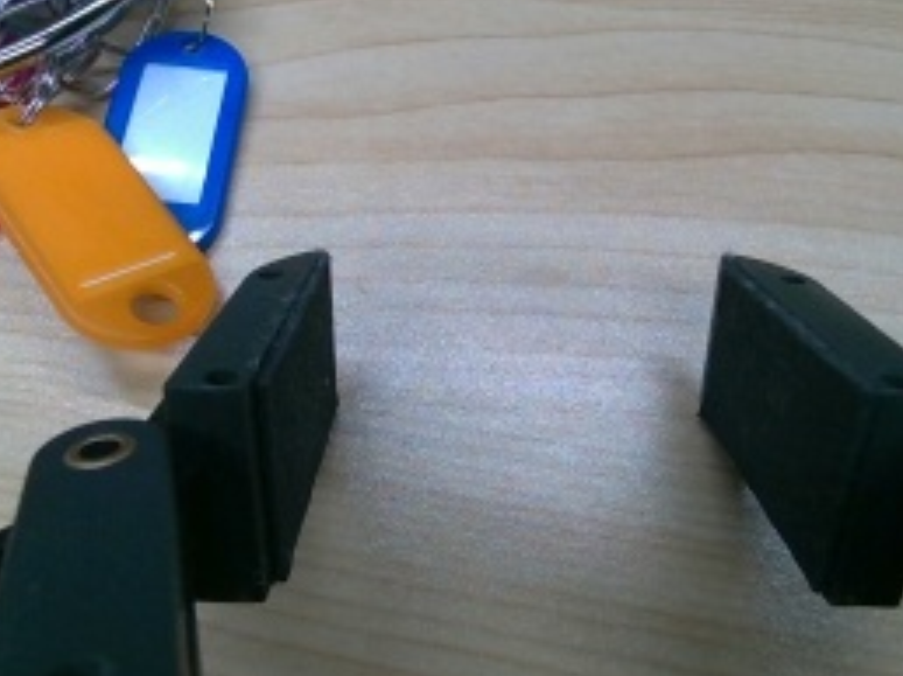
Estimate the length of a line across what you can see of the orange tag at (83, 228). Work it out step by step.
Actual size: about 2.0 cm
Endpoints: (34, 267), (145, 182)
Size in pixels = sqrt((145 - 34)^2 + (267 - 182)^2) = 140 px
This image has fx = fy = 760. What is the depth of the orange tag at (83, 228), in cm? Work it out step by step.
Depth = focal length * actual size / size in pixels = 760 * 2.0 / 140 = 10.9 cm
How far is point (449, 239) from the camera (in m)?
0.124
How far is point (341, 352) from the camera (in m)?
0.115
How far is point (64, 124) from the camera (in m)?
0.119
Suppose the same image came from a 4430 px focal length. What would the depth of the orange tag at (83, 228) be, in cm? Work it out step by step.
Depth = focal length * actual size / size in pixels = 4430 * 2.0 / 140 = 63.3 cm
